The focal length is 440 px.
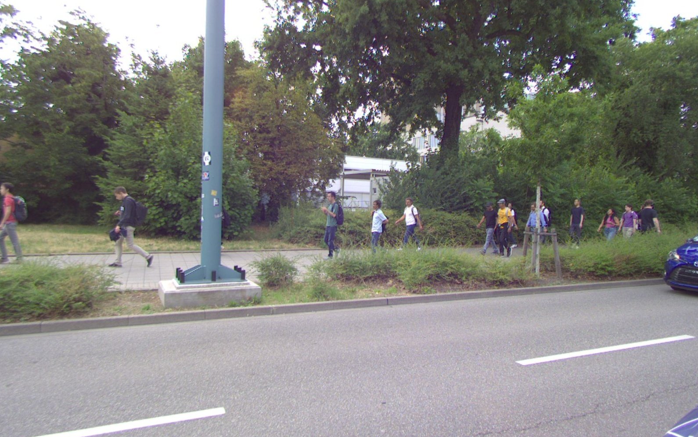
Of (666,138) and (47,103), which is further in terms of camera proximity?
(666,138)

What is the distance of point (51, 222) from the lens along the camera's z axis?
69.2 feet

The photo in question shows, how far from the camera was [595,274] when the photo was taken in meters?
10.3

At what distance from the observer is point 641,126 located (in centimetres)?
2409

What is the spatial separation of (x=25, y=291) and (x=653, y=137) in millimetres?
28878

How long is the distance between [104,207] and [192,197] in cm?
300

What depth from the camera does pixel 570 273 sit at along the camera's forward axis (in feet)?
33.2

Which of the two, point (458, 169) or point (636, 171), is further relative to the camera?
point (636, 171)

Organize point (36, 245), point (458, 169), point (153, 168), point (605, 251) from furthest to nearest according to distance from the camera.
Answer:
point (458, 169) > point (153, 168) > point (36, 245) > point (605, 251)

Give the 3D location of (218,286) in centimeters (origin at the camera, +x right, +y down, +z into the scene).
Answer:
(-206, 103, 681)

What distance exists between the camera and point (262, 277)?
313 inches

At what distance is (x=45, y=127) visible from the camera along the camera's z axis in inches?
812

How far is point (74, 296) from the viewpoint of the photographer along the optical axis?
5821 mm

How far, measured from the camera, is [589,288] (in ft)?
30.4

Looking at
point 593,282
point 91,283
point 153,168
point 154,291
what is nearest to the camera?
point 91,283

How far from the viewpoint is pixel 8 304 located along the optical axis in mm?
5662

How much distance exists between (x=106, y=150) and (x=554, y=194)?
737 inches

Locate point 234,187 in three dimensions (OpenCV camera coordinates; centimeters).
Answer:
(-416, -105, 1559)

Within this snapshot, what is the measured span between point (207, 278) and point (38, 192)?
21.3m

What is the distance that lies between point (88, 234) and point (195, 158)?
201 inches

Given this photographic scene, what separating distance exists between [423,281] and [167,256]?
6.63 meters

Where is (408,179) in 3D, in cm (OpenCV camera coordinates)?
(221, -141, 1635)
